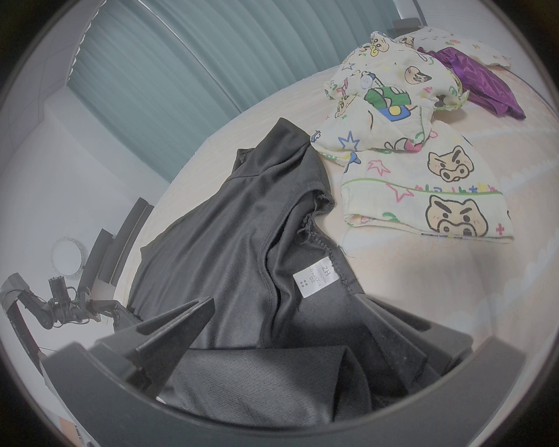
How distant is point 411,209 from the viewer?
9.1cm

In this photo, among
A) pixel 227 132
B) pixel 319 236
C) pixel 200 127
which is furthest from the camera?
pixel 200 127

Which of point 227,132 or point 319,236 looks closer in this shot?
point 319,236

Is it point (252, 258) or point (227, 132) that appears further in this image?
point (227, 132)

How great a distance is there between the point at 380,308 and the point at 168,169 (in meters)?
2.69

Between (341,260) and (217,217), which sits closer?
(341,260)

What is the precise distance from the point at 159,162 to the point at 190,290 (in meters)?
2.54

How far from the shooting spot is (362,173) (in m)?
0.12

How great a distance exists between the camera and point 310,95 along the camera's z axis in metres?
0.39

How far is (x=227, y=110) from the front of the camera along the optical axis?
123.8 cm

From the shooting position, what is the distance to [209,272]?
166 millimetres

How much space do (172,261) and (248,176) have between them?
0.19m

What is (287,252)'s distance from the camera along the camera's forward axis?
0.11 meters

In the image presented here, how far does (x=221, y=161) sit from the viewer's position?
41.1 centimetres

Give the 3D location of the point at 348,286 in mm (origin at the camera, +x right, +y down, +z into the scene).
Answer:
(48, 43, 94)

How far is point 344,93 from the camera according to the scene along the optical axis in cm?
15.6

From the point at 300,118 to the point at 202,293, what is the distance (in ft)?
1.22

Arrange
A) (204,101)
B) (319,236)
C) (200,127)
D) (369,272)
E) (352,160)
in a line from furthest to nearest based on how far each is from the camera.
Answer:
(200,127), (204,101), (352,160), (319,236), (369,272)

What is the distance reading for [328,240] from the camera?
4.41 inches

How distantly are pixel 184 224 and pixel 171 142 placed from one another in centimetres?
201.8

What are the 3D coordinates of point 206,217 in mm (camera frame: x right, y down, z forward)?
(-119, -10, 232)

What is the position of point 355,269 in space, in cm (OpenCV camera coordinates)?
(5.5, 3.2, 9.9)

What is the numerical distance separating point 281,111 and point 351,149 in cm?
39.5
